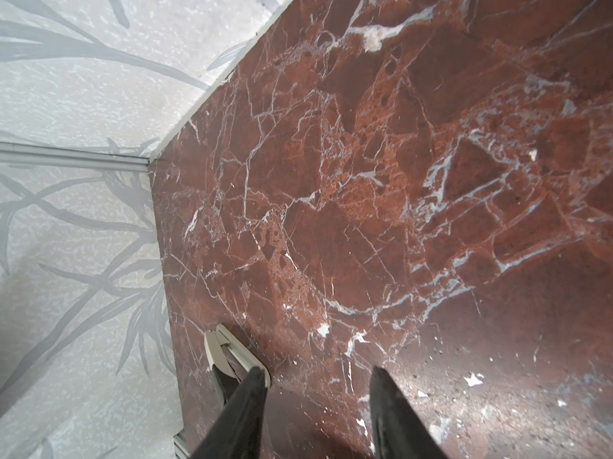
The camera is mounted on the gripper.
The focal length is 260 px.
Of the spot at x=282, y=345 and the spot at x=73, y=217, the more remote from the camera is the spot at x=73, y=217.
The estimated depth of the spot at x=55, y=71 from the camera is 0.411 m.
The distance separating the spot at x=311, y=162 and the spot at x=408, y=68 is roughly 0.132 m.
